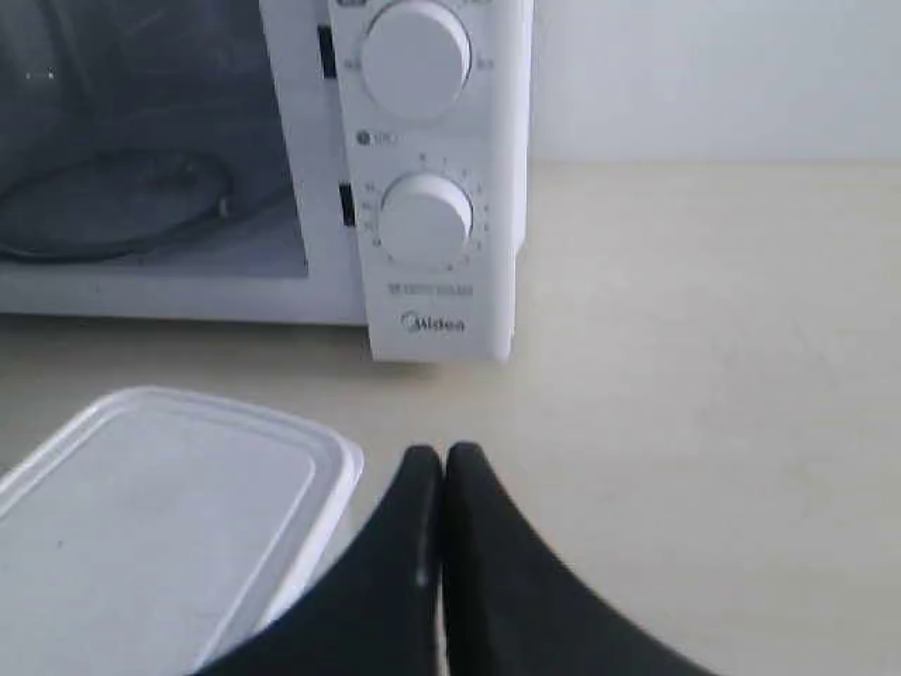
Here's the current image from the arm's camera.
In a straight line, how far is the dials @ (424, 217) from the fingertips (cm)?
22.5cm
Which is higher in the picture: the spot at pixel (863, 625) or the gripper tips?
the gripper tips
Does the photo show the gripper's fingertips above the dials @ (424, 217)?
no
